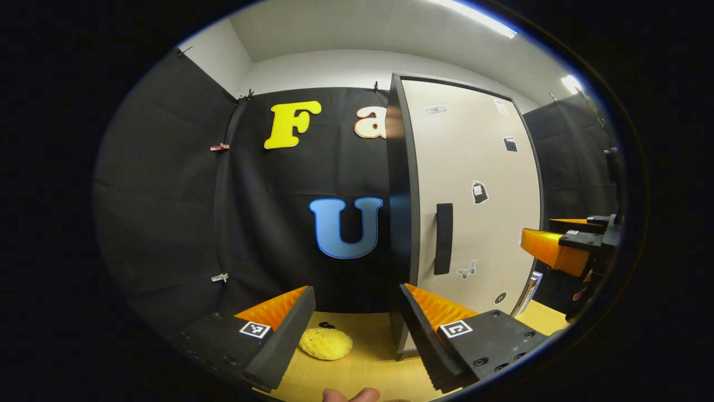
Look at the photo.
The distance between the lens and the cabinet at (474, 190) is 29.1 centimeters.
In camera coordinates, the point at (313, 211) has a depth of 75.5 centimeters.
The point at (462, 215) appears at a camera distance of 29.2 centimeters.
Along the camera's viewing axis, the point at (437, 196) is 30.3 centimeters out.
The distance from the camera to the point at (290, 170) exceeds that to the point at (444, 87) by 45.7 centimeters.
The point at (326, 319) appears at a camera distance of 65.1 centimeters.
